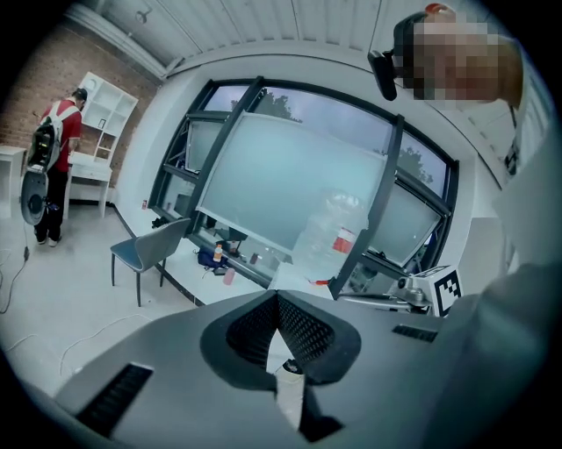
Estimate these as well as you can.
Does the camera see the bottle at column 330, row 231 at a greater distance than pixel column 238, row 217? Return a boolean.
False
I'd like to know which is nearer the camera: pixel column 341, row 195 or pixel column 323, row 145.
Pixel column 341, row 195
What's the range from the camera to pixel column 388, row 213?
About 90.0 cm
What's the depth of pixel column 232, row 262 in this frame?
About 109.6 cm
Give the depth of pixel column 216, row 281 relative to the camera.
About 87.9 cm
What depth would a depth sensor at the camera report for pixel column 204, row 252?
About 97.8 cm
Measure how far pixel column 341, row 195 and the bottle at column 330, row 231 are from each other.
About 14.6 cm
